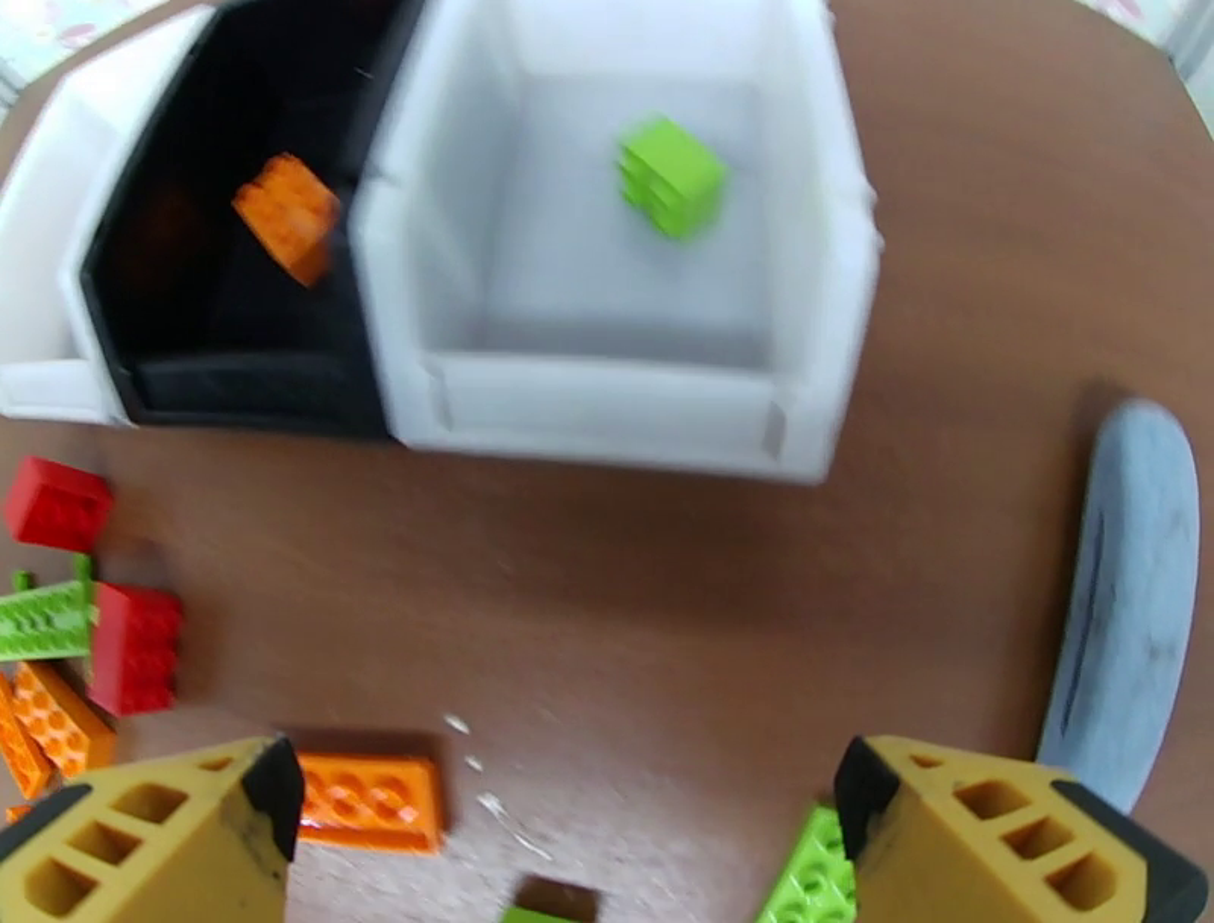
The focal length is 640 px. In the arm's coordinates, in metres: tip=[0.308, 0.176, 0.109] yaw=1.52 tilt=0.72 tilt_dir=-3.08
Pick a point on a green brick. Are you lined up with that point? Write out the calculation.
Green brick: pixel (673, 175)
Going straight down, the gripper lands at: (625, 705)
Gap right in the image ≈ 0.020 m
Gap up in the image ≈ 0.155 m
Image right, in the arm's axes = (cos(yaw), sin(yaw)) = (cos(1.52), sin(1.52)) = (0.051, 0.999)
Image up, in the arm's axes = (-sin(yaw), cos(yaw)) = (-0.999, 0.051)
Move = gap right × image right + gap up × image up = 0.020 × (0.051, 0.999) + 0.155 × (-0.999, 0.051) = (-0.154, 0.028) m
Goal = tip + move = (0.308, 0.176) + (-0.154, 0.028) = (0.154, 0.204) m
Distance to move = √((-0.154)² + 0.028²) = 0.157 m
Lined up (within 0.02 m)? 0.157 ≥ 0.02, so no
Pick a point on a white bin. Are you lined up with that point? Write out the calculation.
White bin: pixel (540, 325)
Going straight down, the gripper lands at: (625, 705)
Gap right in the image ≈ -0.025 m
Gap up in the image ≈ 0.122 m
Image right, in the arm's axes = (cos(yaw), sin(yaw)) = (cos(1.52), sin(1.52)) = (0.051, 0.999)
Image up, in the arm's axes = (-sin(yaw), cos(yaw)) = (-0.999, 0.051)
Move = gap right × image right + gap up × image up = -0.025 × (0.051, 0.999) + 0.122 × (-0.999, 0.051) = (-0.123, -0.019) m
Goal = tip + move = (0.308, 0.176) + (-0.123, -0.019) = (0.185, 0.157) m
Distance to move = √((-0.123)² + (-0.019)²) = 0.124 m
Lined up (within 0.02 m)? 0.124 ≥ 0.02, so no
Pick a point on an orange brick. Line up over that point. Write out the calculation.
Orange brick: pixel (369, 802)
Going straight down, the gripper lands at: (625, 705)
Gap right in the image ≈ -0.082 m
Gap up in the image ≈ -0.036 m
Image right, in the arm's axes = (cos(yaw), sin(yaw)) = (cos(1.52), sin(1.52)) = (0.051, 0.999)
Image up, in the arm's axes = (-sin(yaw), cos(yaw)) = (-0.999, 0.051)
Move = gap right × image right + gap up × image up = -0.082 × (0.051, 0.999) + (-0.036) × (-0.999, 0.051) = (0.032, -0.084) m
Goal = tip + move = (0.308, 0.176) + (0.032, -0.084) = (0.340, 0.092) m
Distance to move = √(0.032² + (-0.084)²) = 0.090 m
Already lined up (within 0.02 m)? 0.090 ≥ 0.02, so no
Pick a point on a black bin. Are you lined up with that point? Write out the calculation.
Black bin: pixel (213, 337)
Going straight down, the gripper lands at: (625, 705)
Gap right in the image ≈ -0.164 m
Gap up in the image ≈ 0.132 m
Image right, in the arm's axes = (cos(yaw), sin(yaw)) = (cos(1.52), sin(1.52)) = (0.051, 0.999)
Image up, in the arm's axes = (-sin(yaw), cos(yaw)) = (-0.999, 0.051)
Move = gap right × image right + gap up × image up = -0.164 × (0.051, 0.999) + 0.132 × (-0.999, 0.051) = (-0.140, -0.157) m
Goal = tip + move = (0.308, 0.176) + (-0.140, -0.157) = (0.168, 0.019) m
Distance to move = √((-0.140)² + (-0.157)²) = 0.210 m
Lined up (within 0.02 m)? 0.210 ≥ 0.02, so no
